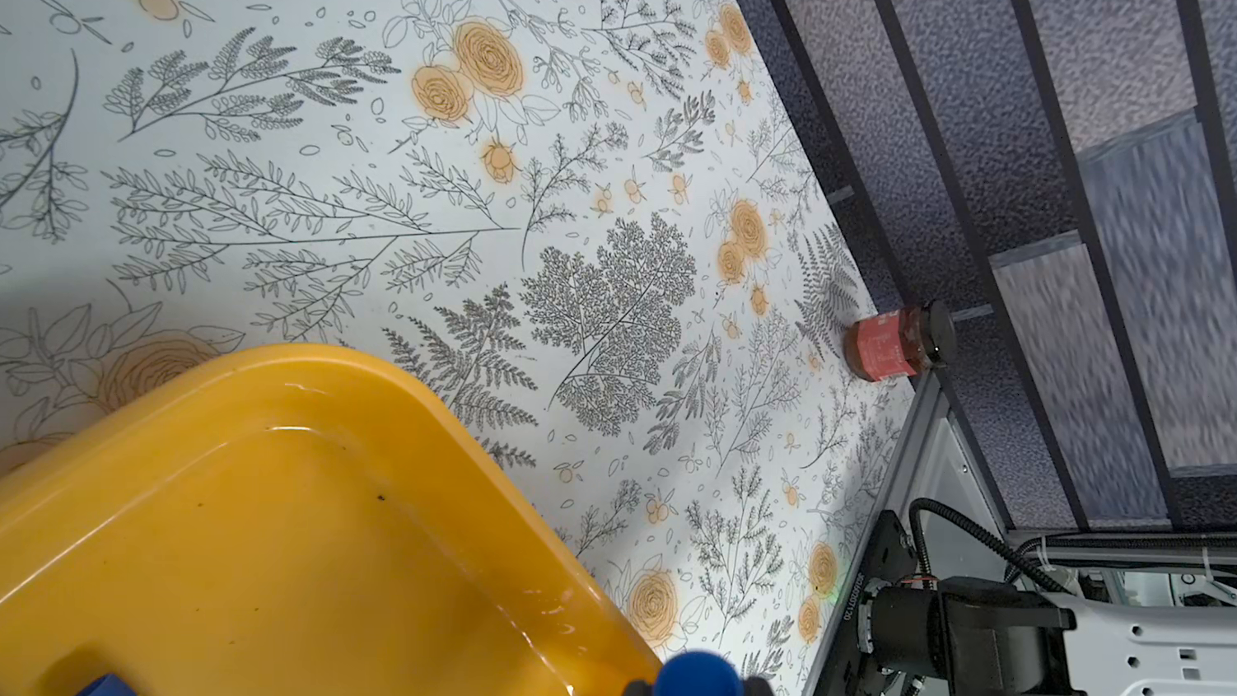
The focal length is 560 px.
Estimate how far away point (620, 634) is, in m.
0.23
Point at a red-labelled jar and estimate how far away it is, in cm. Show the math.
Position in the image: (897, 343)
Endpoints: (890, 312), (909, 375)
Apparent span = sqrt((909 - 890)**2 + (375 - 312)**2) = 66 px
Real span ~ 5.4 cm
Distance from the camera = focal length * real span / apparent span = 560 * 5.4 / 66 = 45.8 cm
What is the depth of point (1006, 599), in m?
0.39
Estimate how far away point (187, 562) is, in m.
0.19
